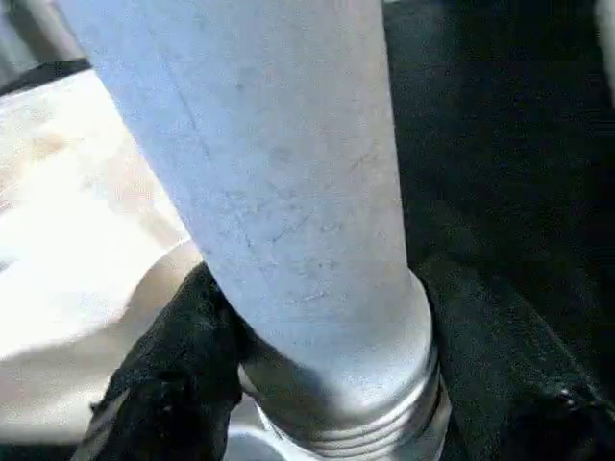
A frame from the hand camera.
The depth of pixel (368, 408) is 8.6 centimeters.
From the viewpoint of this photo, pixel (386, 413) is 8.6 centimeters away.
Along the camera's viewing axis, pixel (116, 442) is 5.9 centimeters out.
